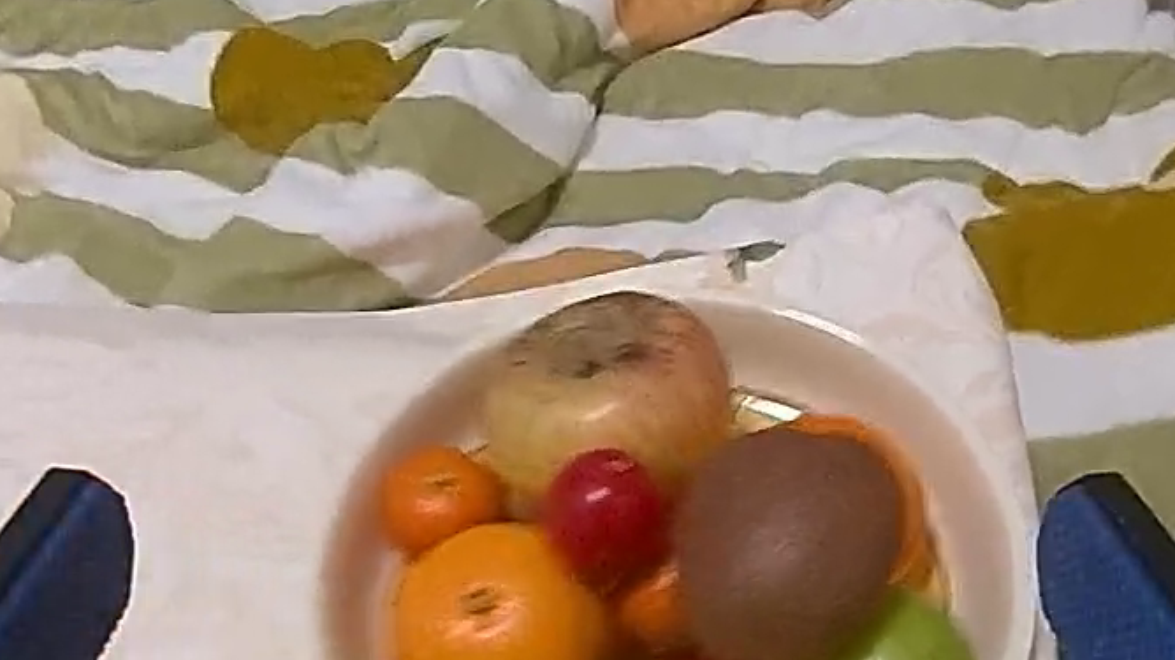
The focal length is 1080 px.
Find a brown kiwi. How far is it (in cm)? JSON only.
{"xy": [785, 550], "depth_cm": 22.1}
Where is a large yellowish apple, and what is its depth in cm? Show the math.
Pixel: (609, 396)
Opposite edges: (477, 408), (731, 390)
Size in the image = √((731 − 477)² + (408 − 390)²) = 255 px
Real size ≈ 6.9 cm
Depth = focal length × real size ÷ size in the image = 1080 × 6.9 ÷ 255 = 29.2 cm
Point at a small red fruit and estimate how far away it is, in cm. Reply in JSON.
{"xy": [609, 511], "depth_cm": 24.7}
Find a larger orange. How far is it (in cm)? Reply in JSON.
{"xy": [495, 630], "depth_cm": 24.3}
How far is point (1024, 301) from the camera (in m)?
0.514
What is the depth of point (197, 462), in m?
0.348
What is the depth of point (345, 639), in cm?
26.9
